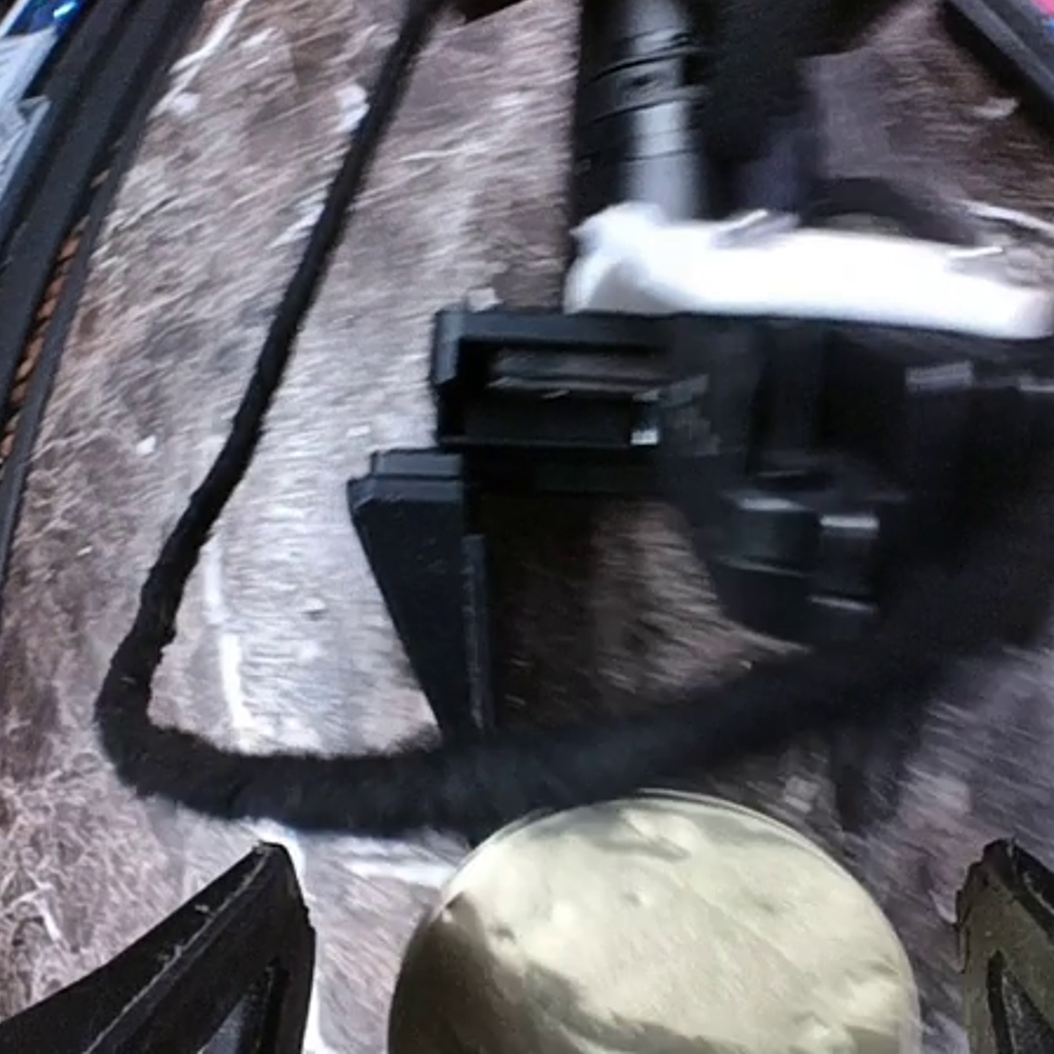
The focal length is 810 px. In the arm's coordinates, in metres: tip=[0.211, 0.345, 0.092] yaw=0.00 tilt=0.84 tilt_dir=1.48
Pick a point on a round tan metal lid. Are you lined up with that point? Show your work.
Round tan metal lid: at (650, 923)
Spot straight below the gripper: (624, 887)
Gap right in the image: about 0.004 m
Gap up in the image: about -0.006 m
Image right, in the arm's axes = (cos(yaw), sin(yaw)) = (cos(0.00), sin(0.00)) = (1.000, 0.000)
Image up, in the arm's axes = (-sin(yaw), cos(yaw)) = (0.000, 1.000)
Move = gap right * image right + gap up * image up = 0.004 * (1.000, 0.000) + (-0.006) * (0.000, 1.000) = (0.004, -0.006) m
New position = tip + move = (0.211, 0.345) + (0.004, -0.006) = (0.215, 0.339) m
Distance to move = sqrt(0.004^2 + (-0.006)^2) = 0.007 m
Lined up (within 0.02 m)? 0.007 < 0.02, so yes
